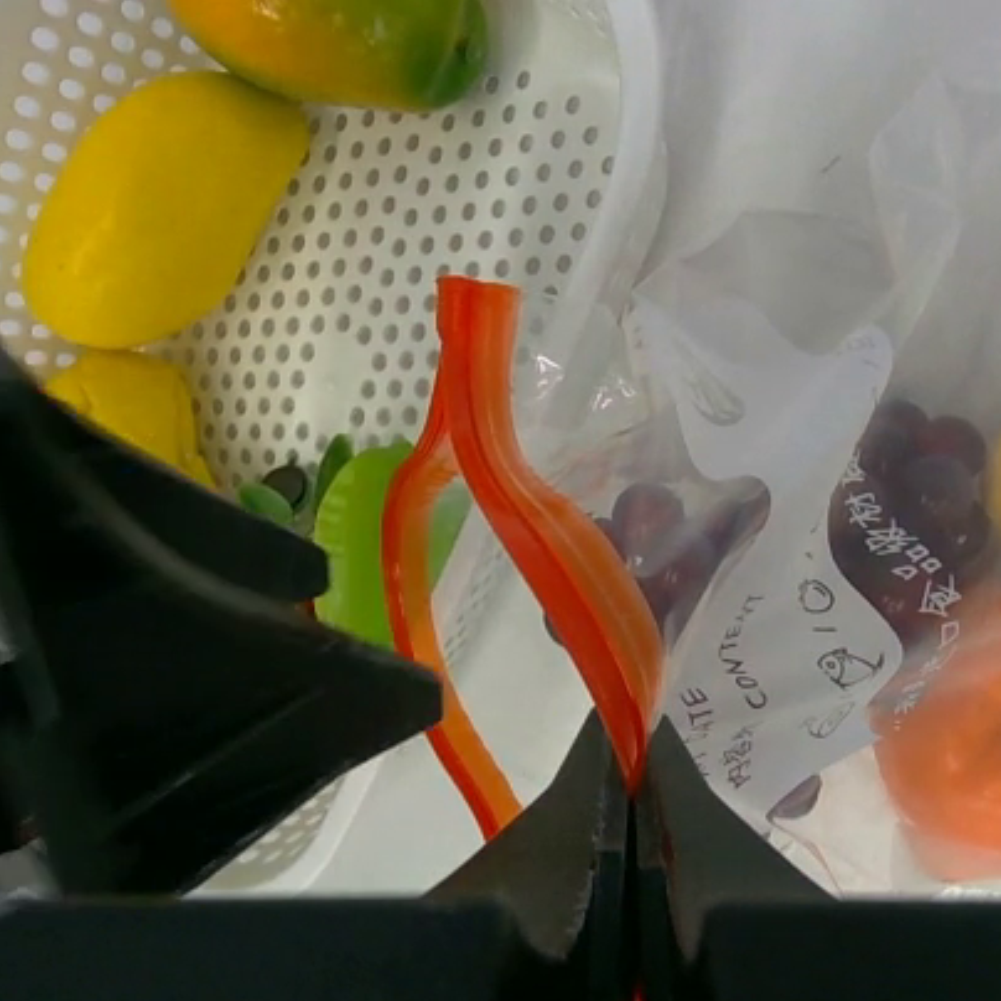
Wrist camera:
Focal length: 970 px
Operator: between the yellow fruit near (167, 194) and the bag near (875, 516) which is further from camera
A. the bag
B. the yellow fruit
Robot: B.
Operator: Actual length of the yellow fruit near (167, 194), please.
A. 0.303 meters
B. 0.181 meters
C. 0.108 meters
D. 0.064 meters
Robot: C.
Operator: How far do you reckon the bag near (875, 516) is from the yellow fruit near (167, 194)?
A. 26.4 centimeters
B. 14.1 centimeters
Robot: A.
